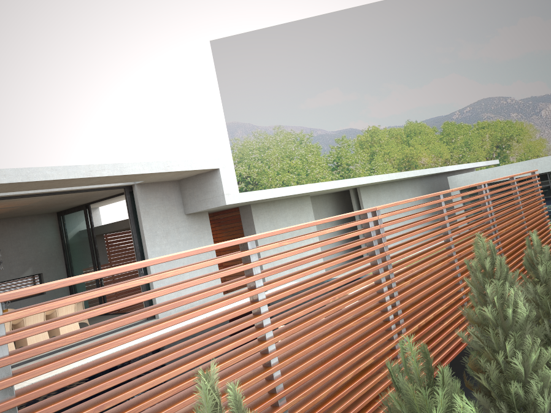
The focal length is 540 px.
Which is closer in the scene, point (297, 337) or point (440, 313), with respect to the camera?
point (297, 337)

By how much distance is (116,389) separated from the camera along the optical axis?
9.14ft

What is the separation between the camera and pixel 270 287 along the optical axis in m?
3.69

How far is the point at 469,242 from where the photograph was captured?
697 cm

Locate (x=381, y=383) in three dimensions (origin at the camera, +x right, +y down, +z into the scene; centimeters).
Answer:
(89, 149, 470)

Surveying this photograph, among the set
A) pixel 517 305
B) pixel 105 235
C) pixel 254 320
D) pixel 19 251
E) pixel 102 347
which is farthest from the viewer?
pixel 105 235

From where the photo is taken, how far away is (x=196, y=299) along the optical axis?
3141 millimetres

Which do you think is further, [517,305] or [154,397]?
[517,305]

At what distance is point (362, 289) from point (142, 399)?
2.51 m

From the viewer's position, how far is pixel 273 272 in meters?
3.75

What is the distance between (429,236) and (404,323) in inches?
47.9

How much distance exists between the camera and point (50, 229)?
16331mm

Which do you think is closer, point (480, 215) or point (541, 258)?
point (541, 258)

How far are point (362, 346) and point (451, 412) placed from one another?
127cm

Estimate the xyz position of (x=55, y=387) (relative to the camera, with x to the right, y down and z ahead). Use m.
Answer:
(-0.96, 0.79, 2.41)

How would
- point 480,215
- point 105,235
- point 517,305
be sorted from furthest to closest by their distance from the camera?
point 105,235 > point 480,215 > point 517,305

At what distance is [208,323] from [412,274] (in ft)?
10.3

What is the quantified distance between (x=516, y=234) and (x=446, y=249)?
3.02 metres

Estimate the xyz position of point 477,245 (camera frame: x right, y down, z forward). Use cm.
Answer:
(186, 35, 507)

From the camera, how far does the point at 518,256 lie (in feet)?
28.9

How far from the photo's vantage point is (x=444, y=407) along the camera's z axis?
3.40 metres

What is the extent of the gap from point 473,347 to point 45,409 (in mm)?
3860

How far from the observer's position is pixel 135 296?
291 cm
